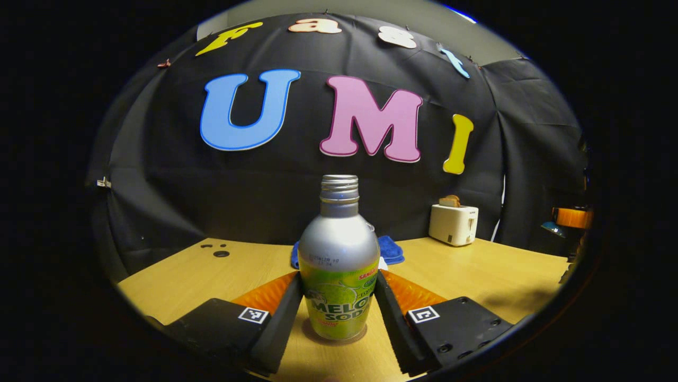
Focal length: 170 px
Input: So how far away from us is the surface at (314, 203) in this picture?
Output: 0.500m.
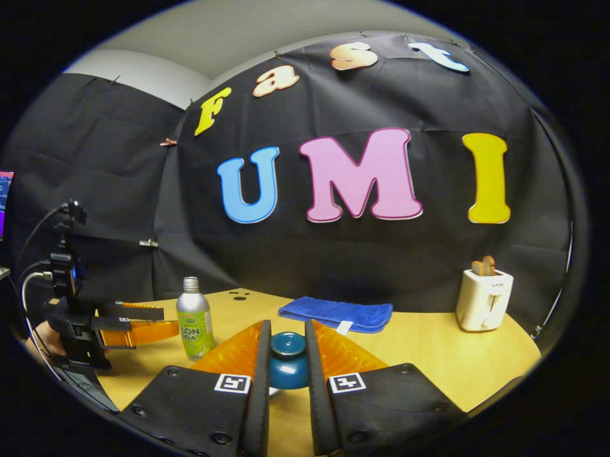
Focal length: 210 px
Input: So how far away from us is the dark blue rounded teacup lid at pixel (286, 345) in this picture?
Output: 0.100m.
